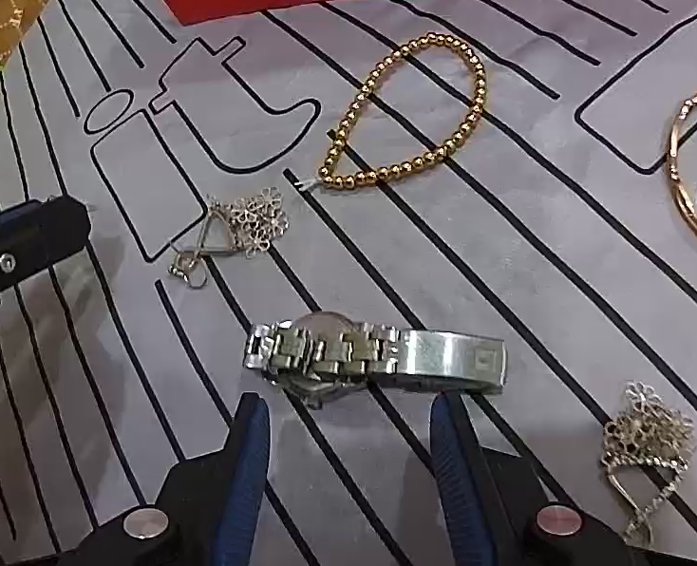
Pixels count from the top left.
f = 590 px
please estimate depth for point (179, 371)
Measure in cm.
Roughly 16.6 cm from the viewpoint.
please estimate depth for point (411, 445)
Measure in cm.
Looks like 13.5 cm.
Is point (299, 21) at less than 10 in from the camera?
Yep.
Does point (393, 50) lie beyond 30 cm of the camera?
Nope.
